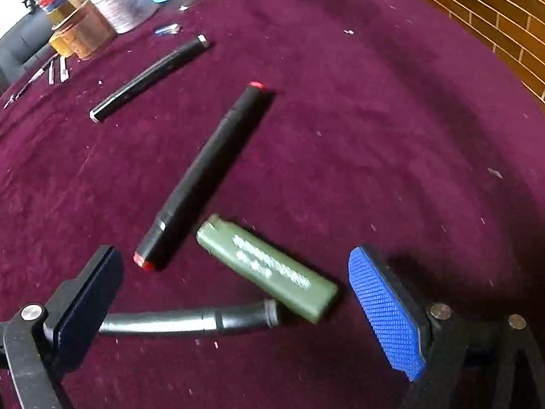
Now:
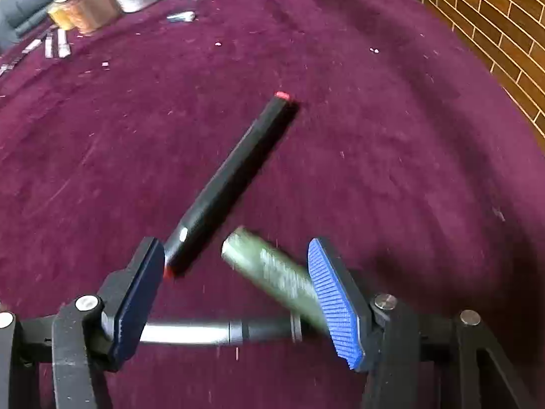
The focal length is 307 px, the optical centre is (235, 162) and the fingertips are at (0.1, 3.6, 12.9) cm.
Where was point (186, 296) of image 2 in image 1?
[168, 286]
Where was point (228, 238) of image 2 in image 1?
[202, 226]
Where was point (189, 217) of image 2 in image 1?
[166, 211]
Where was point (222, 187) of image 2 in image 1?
[197, 178]
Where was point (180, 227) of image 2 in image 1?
[157, 222]
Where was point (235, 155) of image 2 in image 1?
[211, 146]
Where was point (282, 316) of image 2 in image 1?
[258, 300]
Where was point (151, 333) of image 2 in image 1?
[131, 324]
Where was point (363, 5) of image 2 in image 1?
out of view
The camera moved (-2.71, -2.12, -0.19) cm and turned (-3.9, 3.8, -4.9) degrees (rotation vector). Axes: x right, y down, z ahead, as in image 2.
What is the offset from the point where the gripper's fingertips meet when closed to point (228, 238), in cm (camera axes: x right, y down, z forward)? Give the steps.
In image 1: (202, 226)
Lens distortion: small
Without the rotation = (202, 226) rotated by (3.9, -3.8, 4.9) degrees = (177, 201)
Parallax in x = 177 - 228 = -51 px
Pixels from centre = 177 - 235 = -58 px
Depth = (focal length × move right - pixels from centre × move ahead) / parallax = (307 × (-2.71) - (-58) × (-0.19)) / (-51) = (-831.97 - 11.02) / (-51) = -842.99 / (-51) = 16.5 cm
Right of the camera = (x - centre x) × depth / focal length = (228 - 235) × 16.5 / 307 = -0.4 cm
Down from the camera = (y - centre y) × depth / focal length = (238 - 162) × 16.5 / 307 = 4.1 cm
Offset = (right, down, depth) - fingertips = (-0.4, 4.1, 16.5) - (0.1, 3.6, 12.9) = (-0.5, 0.5, 3.6) cm
Between the fingers? no
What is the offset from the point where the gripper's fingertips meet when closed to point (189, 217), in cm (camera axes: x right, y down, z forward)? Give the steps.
In image 1: (166, 211)
Lens distortion: small
Without the rotation = (166, 211) rotated by (3.9, -3.8, 4.9) degrees = (142, 183)
Parallax in x = 142 - 189 = -47 px
Pixels from centre = 142 - 235 = -93 px
Depth = (focal length × move right - pixels from centre × move ahead) / parallax = (307 × (-2.71) - (-93) × (-0.19)) / (-47) = (-831.97 - 17.67) / (-47) = -849.64 / (-47) = 18.1 cm
Right of the camera = (x - centre x) × depth / focal length = (189 - 235) × 18.1 / 307 = -2.7 cm
Down from the camera = (y - centre y) × depth / focal length = (217 - 162) × 18.1 / 307 = 3.2 cm
Offset = (right, down, depth) - fingertips = (-2.7, 3.2, 18.1) - (0.1, 3.6, 12.9) = (-2.8, -0.4, 5.2) cm
Between the fingers? no
